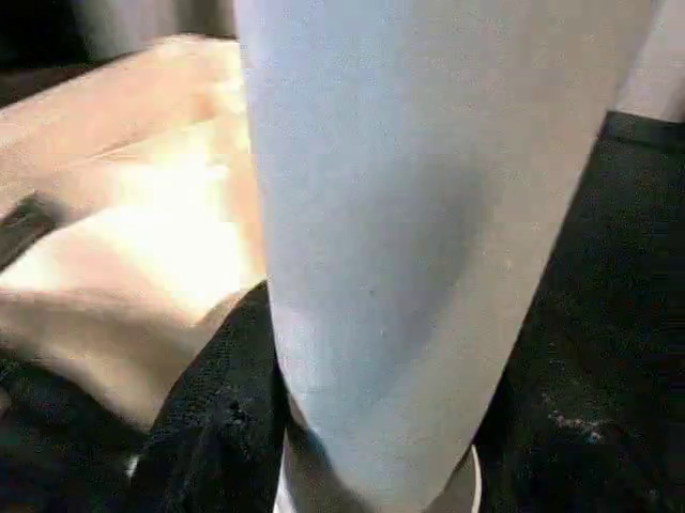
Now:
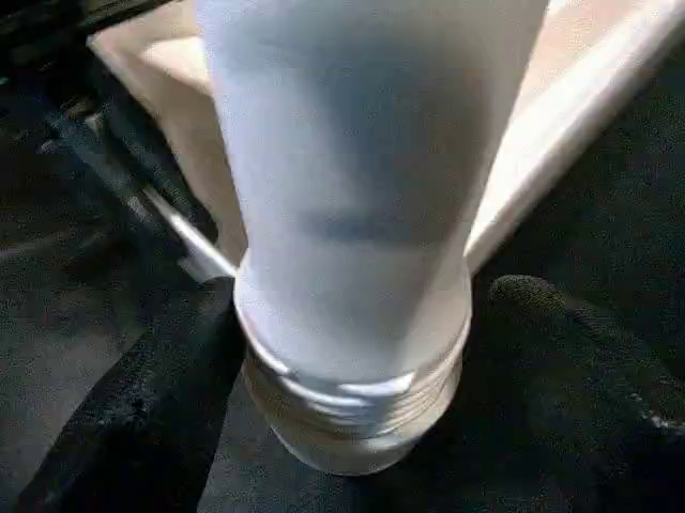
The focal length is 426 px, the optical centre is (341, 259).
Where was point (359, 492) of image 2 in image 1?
out of view
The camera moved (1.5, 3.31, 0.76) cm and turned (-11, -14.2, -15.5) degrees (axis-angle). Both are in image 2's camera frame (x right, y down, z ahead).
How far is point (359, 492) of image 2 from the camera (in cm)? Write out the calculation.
Match in image 1: out of view, so can't triangulate
Estimated depth: about 13.4 cm
